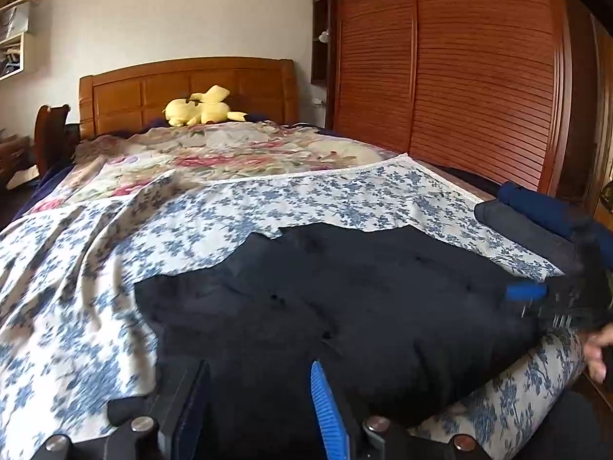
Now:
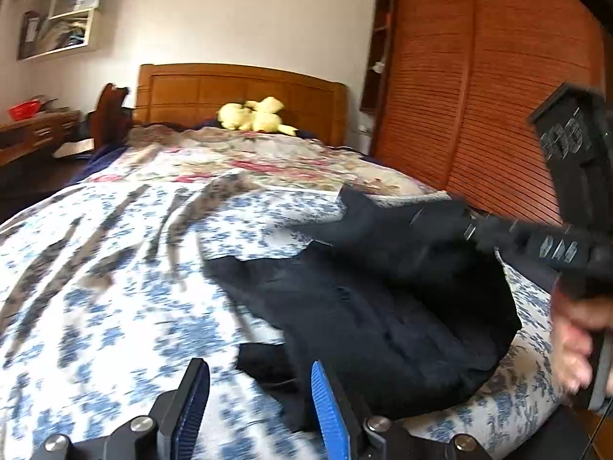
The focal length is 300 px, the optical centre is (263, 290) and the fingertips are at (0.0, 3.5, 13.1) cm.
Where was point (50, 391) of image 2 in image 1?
out of view
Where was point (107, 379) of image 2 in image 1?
[17, 445]
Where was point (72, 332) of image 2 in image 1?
out of view
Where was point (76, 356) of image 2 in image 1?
out of view
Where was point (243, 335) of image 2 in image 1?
[139, 381]
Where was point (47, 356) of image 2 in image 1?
out of view
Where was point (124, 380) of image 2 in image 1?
[29, 444]
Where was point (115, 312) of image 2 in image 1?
[29, 367]
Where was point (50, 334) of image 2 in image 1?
out of view
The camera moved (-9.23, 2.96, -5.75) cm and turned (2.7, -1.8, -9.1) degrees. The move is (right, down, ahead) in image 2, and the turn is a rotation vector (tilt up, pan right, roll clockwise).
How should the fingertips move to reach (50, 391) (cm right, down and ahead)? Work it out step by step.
In image 1: out of view, so can't triangulate
Depth ≈ 19.8 cm
Right of the camera ≈ -18.2 cm
Down from the camera ≈ 8.7 cm
Offset = (right, down, depth) - fingertips = (-18.2, 8.7, 19.8) - (0.0, 3.5, 13.1) = (-18.2, 5.2, 6.7) cm
Would the fingertips close on that exact spot? no
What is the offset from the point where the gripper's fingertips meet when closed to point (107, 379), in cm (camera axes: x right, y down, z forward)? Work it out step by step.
In image 1: (17, 445)
Lens distortion: too large to triangulate
Depth ≈ 22.1 cm
Right of the camera ≈ -13.1 cm
Down from the camera ≈ 7.5 cm
Offset = (right, down, depth) - fingertips = (-13.1, 7.5, 22.1) - (0.0, 3.5, 13.1) = (-13.1, 4.0, 9.0) cm
Would the fingertips close on that exact spot? no
